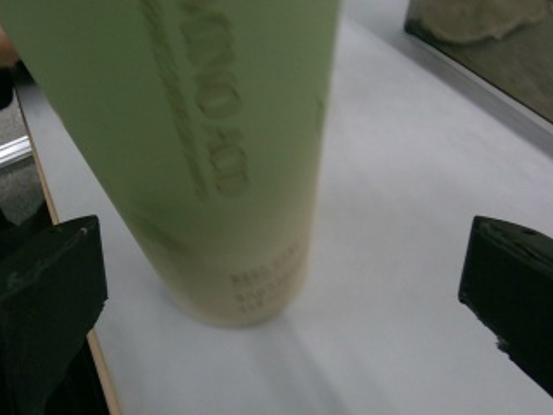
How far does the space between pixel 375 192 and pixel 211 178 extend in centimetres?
15.2

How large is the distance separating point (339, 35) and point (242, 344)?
0.27m

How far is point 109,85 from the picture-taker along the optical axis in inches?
2.93

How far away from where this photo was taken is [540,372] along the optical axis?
0.245 feet

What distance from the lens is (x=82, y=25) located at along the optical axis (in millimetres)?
65

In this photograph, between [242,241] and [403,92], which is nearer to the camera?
[242,241]

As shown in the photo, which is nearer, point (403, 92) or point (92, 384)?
point (92, 384)

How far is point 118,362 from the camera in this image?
0.578ft

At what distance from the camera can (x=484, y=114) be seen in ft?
0.87

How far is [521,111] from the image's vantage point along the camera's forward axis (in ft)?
0.87

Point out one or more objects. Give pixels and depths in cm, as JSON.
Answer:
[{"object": "green bottle", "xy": [228, 146], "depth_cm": 9.3}]

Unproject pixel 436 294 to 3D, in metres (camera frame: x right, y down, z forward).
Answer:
(0.079, 0.044, 0.194)

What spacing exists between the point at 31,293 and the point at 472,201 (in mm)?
227

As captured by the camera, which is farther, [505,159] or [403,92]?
[403,92]

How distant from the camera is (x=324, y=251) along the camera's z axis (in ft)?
0.68

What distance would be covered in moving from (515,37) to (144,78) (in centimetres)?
26.1

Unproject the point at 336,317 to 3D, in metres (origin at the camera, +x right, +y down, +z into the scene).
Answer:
(0.029, 0.054, 0.188)

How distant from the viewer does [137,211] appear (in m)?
0.11
